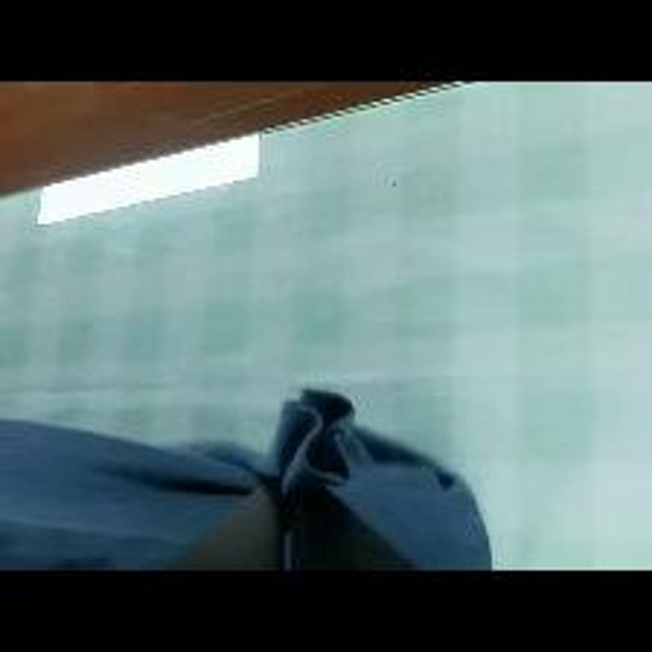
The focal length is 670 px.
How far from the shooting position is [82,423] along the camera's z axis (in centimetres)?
55.8

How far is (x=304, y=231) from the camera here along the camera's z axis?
0.504 meters

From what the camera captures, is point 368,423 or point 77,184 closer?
point 368,423

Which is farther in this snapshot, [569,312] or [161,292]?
[161,292]

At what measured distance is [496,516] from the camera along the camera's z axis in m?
0.393

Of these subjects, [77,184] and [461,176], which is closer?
[461,176]

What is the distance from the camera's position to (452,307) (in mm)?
436

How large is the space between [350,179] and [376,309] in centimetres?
10.5

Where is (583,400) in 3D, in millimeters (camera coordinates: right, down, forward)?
(174, 22, 387)

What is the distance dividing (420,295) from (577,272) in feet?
0.319

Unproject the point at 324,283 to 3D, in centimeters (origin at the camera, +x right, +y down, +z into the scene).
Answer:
(3.0, -5.7, 48.6)

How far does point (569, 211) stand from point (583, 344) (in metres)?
0.085

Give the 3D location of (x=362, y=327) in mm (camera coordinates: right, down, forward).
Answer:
(55, -24, 463)

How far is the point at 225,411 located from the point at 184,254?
0.141 m

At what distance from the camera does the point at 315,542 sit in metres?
0.150

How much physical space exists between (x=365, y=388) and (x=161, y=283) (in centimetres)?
20.5

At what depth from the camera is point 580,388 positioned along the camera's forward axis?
1.277 ft

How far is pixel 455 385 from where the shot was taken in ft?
1.394

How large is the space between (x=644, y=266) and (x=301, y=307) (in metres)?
0.222

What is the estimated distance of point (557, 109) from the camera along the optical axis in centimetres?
42.9

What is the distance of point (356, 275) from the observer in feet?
1.561
